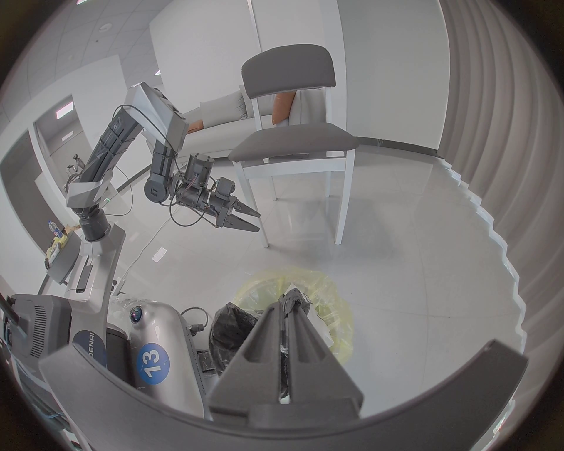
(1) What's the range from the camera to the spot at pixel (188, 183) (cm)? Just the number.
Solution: 28.8
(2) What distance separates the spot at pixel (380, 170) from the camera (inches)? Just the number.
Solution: 42.6
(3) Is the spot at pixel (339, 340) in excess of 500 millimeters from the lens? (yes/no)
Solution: no
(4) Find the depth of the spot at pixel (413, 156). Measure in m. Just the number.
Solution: 1.251
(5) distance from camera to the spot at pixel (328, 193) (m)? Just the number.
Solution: 0.906
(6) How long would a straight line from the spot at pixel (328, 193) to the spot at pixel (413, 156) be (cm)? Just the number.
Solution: 132.5
